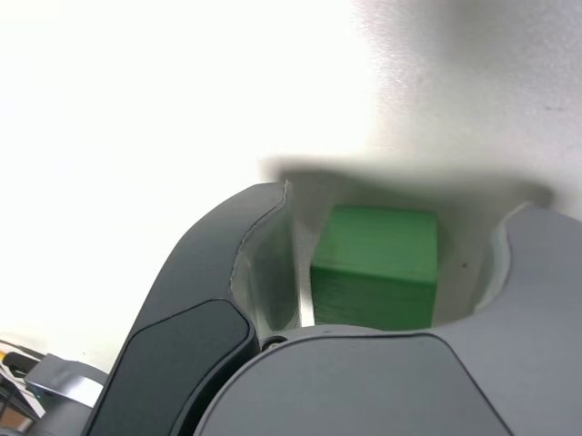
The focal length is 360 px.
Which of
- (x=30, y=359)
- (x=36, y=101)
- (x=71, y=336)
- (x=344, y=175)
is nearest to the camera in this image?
(x=344, y=175)

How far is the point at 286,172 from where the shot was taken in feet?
0.469

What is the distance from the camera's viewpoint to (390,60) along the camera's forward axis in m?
0.108

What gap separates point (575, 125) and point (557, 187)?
0.021 m

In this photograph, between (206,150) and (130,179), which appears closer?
(206,150)

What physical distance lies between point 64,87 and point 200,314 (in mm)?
139

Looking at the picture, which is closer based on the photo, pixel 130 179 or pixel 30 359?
pixel 130 179

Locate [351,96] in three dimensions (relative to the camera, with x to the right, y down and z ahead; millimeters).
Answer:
(21, -41, 118)

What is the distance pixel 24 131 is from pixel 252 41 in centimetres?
13.8

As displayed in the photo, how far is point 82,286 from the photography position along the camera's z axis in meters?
0.253

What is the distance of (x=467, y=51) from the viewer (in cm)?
10.0

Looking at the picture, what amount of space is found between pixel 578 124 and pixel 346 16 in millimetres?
74

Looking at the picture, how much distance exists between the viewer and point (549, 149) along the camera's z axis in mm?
108

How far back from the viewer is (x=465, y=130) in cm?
11.2

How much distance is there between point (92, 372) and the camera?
335 mm

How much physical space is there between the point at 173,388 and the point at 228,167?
0.104 metres

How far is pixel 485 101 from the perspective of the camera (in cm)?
10.6

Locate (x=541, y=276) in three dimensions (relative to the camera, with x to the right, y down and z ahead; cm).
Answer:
(4.9, 1.1, 6.8)

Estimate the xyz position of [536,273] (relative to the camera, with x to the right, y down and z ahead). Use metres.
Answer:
(0.049, 0.011, 0.069)

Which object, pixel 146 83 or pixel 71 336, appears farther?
pixel 71 336

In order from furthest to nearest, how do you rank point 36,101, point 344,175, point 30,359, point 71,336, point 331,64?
point 30,359
point 71,336
point 36,101
point 344,175
point 331,64

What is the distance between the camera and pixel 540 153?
0.109 meters
